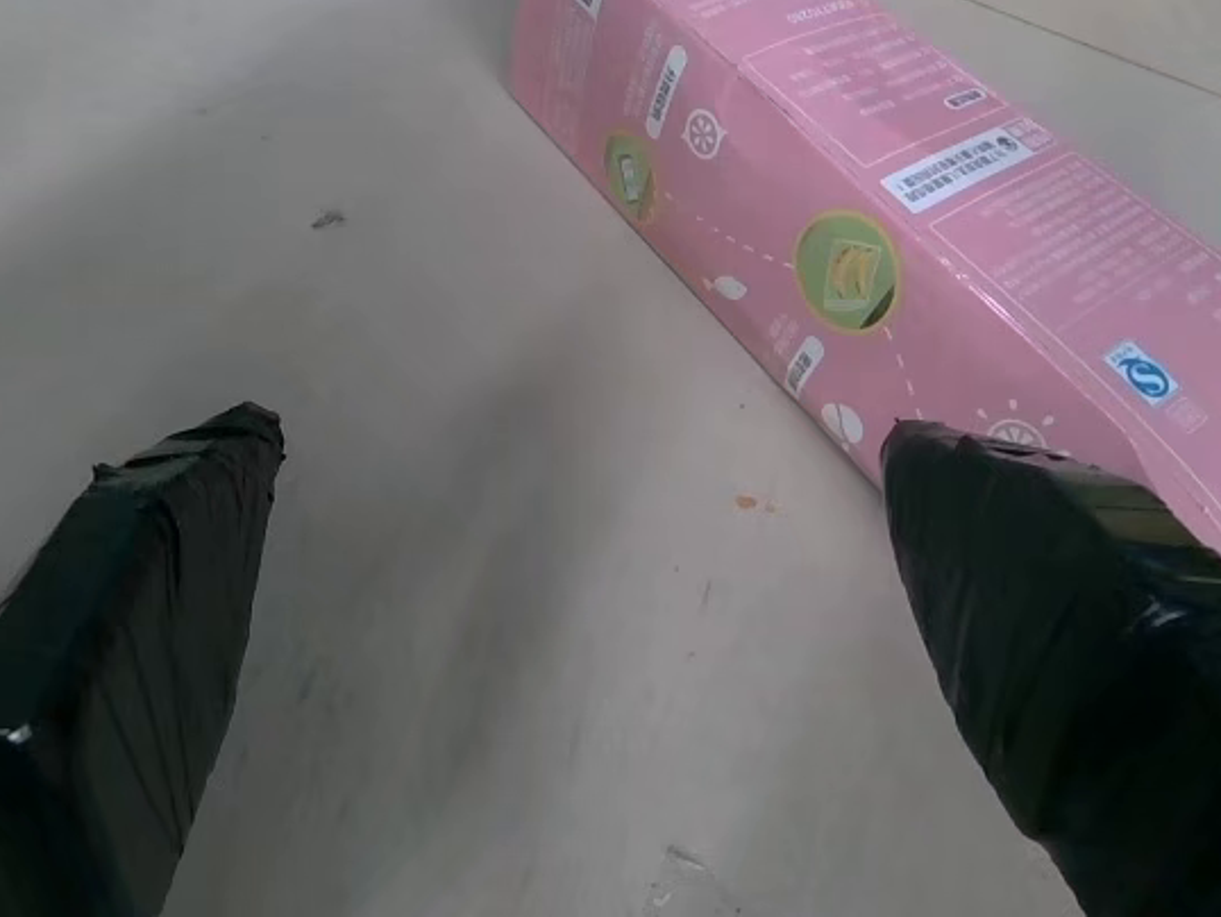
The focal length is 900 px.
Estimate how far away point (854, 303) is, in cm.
16.7
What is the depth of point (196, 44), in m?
0.24
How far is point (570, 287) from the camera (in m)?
0.20
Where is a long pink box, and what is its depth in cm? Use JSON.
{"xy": [908, 248], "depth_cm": 15.4}
